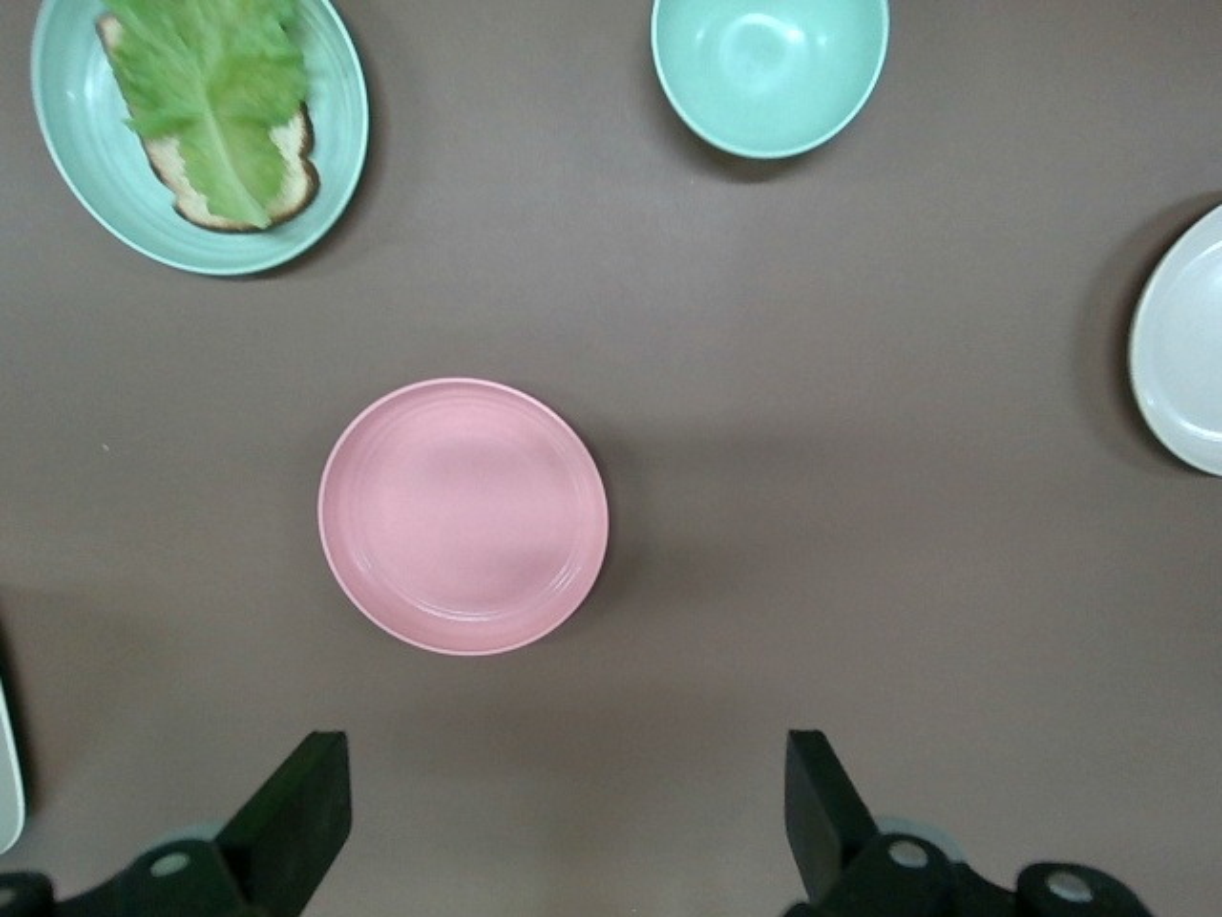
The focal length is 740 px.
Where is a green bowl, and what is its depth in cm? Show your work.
Pixel: (766, 77)
Edge pixels: (659, 79), (877, 79)
Apparent span = 877 - 659 = 218 px
True span ~ 12.6 cm
Depth = focal length * true span / apparent span = 740 * 12.6 / 218 = 42.8 cm
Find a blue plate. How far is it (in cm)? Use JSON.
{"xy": [79, 104], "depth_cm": 45.7}
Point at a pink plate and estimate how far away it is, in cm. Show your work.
Pixel: (461, 497)
Edge pixels: (319, 516), (606, 516)
Apparent span = 606 - 319 = 287 px
True span ~ 19.7 cm
Depth = focal length * true span / apparent span = 740 * 19.7 / 287 = 50.8 cm
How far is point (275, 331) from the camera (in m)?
0.50
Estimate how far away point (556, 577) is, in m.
0.53
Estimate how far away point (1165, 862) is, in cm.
59.8
